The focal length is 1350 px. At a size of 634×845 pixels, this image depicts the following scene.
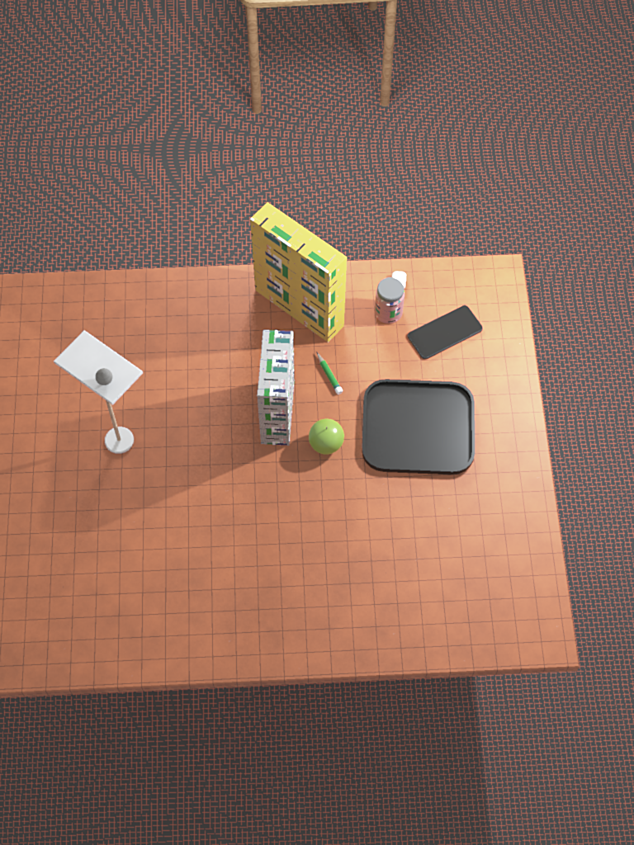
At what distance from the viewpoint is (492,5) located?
4.20 meters

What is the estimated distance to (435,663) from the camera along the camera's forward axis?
8.555ft

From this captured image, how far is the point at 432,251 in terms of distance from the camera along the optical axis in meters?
3.79

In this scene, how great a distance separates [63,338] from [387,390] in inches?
27.94

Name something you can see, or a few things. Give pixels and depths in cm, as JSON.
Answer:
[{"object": "phone", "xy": [445, 332], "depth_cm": 293.5}, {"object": "tray", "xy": [418, 427], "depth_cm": 283.6}]

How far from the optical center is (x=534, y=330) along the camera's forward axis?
3669mm

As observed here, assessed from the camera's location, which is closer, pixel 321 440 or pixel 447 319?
pixel 321 440

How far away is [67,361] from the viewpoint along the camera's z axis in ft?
8.34

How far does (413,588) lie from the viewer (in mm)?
2676

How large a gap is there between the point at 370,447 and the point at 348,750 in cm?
78.8

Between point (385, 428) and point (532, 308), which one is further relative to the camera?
point (532, 308)

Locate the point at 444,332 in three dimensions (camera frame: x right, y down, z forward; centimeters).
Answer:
(27.6, -19.4, 293.4)

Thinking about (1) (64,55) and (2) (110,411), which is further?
(1) (64,55)

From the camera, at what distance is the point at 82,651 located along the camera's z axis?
8.583 feet

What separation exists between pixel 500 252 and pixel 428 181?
310 millimetres

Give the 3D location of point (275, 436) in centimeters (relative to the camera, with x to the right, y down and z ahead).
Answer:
(-8.6, 2.8, 278.2)

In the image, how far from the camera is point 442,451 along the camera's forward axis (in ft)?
9.22

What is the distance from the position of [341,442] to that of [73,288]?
713 millimetres
